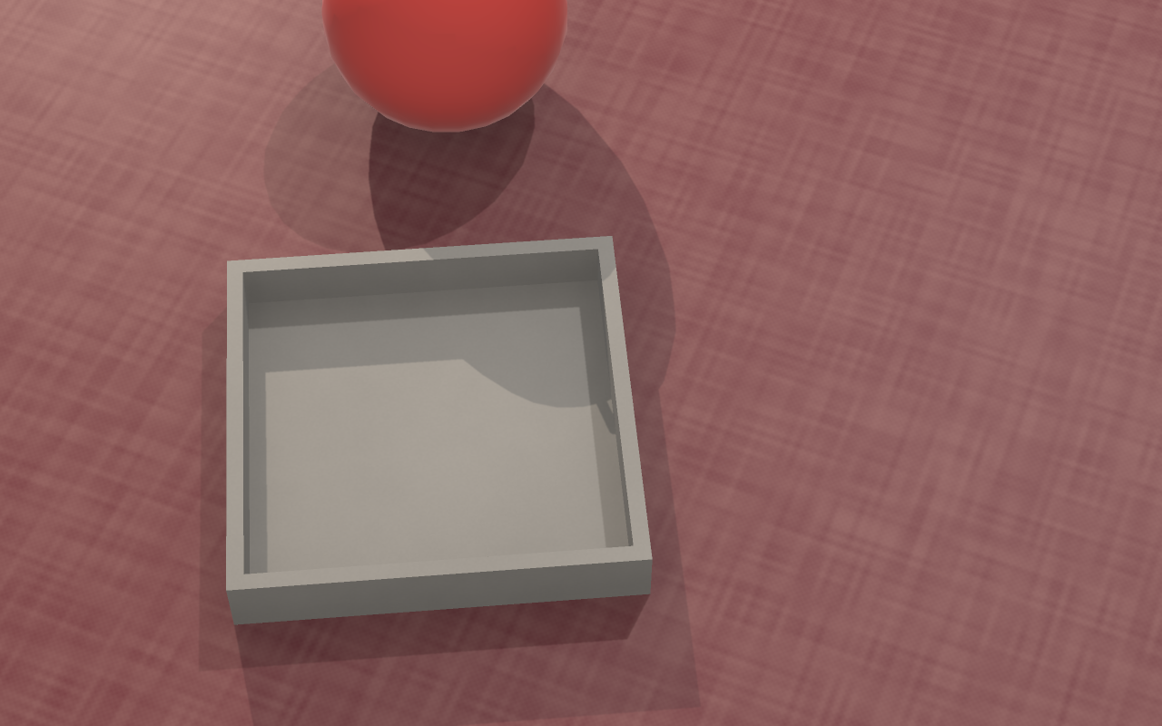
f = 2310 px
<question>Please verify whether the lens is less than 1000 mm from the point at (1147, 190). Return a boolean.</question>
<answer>true</answer>
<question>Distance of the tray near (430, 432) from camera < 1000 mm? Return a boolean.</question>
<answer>true</answer>
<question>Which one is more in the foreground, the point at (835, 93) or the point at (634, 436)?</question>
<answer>the point at (634, 436)</answer>
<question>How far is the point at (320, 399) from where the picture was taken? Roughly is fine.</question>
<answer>600 mm</answer>
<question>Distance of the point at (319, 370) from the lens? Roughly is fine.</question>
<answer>605 mm</answer>
